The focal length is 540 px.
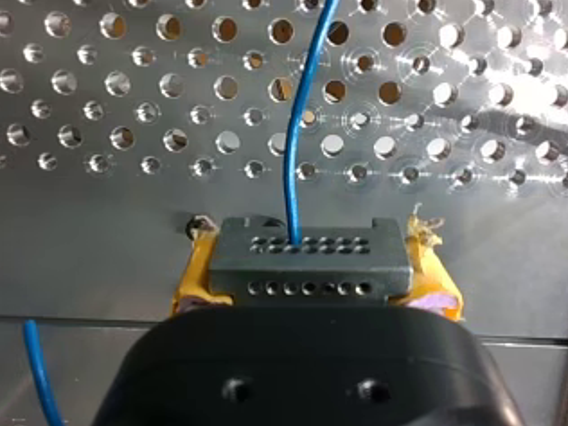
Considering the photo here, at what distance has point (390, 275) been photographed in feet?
0.378

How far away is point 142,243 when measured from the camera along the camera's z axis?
8.76 inches

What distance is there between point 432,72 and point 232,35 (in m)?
0.074

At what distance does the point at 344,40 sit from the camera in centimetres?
19.3

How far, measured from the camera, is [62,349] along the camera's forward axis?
240 mm

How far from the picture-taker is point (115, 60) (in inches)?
7.91

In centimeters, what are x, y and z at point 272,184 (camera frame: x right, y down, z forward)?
(-0.5, -1.1, 21.1)

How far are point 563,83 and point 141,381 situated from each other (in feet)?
0.597

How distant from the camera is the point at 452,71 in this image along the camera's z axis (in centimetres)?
19.3

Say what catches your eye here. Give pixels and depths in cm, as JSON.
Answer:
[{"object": "connector", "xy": [302, 257], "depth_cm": 12.0}]

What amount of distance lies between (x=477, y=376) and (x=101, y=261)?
0.182 meters

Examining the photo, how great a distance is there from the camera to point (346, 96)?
0.199 metres

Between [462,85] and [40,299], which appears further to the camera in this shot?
[40,299]

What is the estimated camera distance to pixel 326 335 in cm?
8.1

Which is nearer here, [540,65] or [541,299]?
[540,65]

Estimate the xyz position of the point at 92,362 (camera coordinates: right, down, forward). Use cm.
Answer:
(-8.4, 6.6, 24.1)

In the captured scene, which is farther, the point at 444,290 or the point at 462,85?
the point at 462,85

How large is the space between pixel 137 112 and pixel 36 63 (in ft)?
0.129
